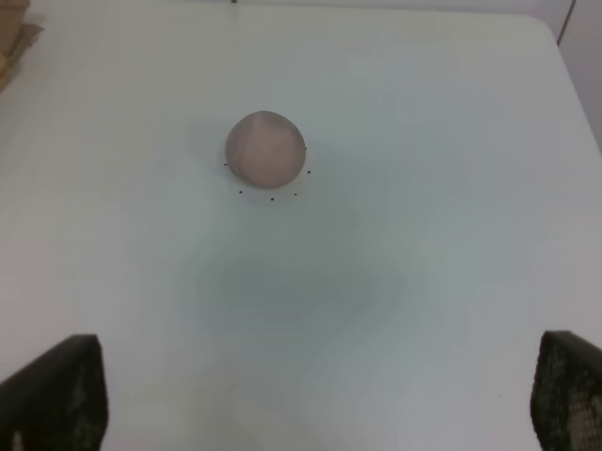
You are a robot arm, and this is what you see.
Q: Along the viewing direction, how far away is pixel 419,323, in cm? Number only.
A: 42.5
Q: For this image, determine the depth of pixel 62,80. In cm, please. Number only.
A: 58.3
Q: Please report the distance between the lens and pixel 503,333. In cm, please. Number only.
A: 42.4
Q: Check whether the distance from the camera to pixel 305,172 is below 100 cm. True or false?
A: true
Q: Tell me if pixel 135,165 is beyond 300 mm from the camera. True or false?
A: true
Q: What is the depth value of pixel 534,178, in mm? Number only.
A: 531
